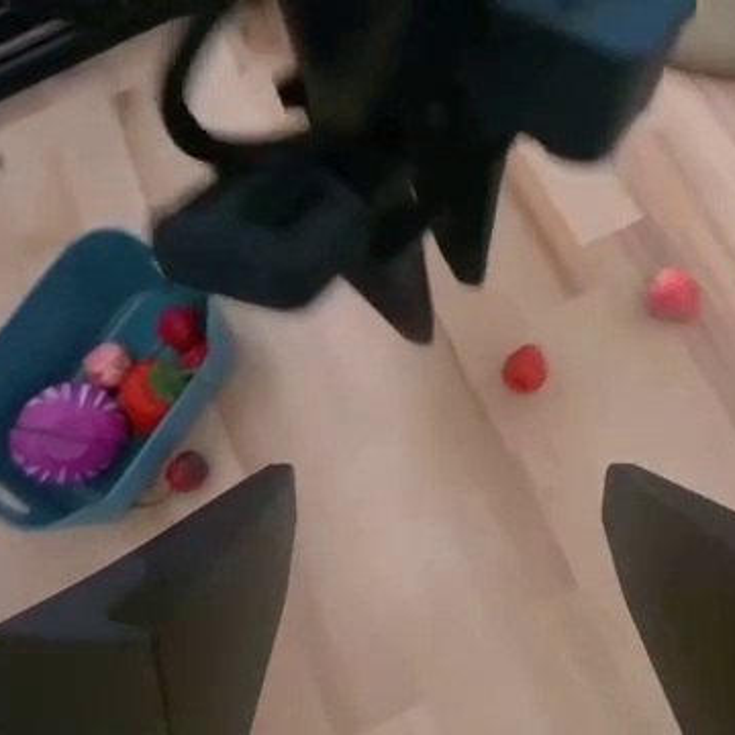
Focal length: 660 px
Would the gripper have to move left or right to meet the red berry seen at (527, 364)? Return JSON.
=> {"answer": "right"}
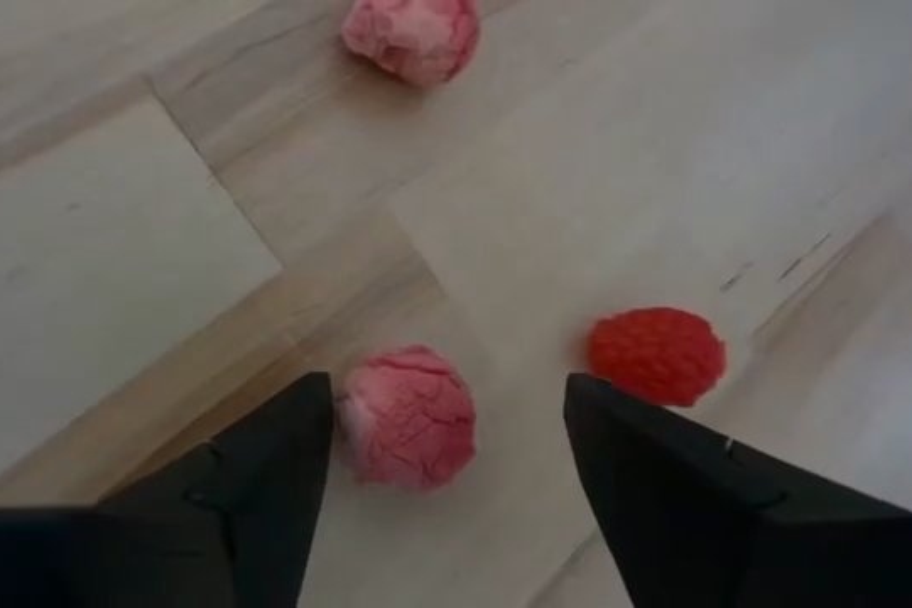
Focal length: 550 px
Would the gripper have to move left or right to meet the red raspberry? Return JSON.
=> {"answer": "right"}
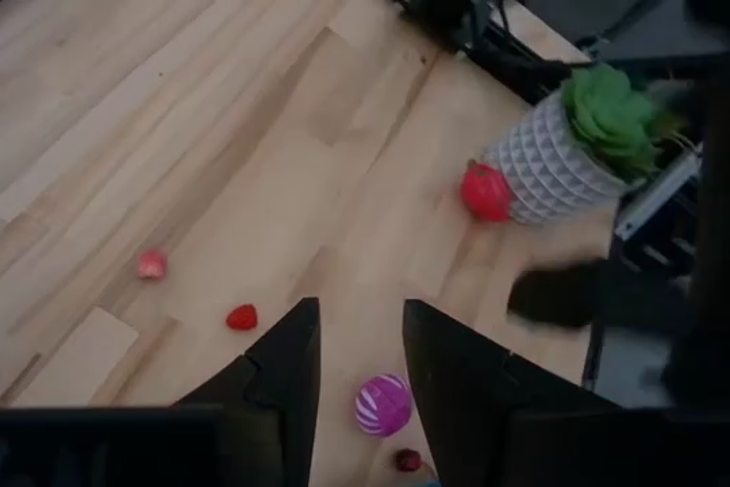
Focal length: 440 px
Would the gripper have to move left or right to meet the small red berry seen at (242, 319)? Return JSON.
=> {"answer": "left"}
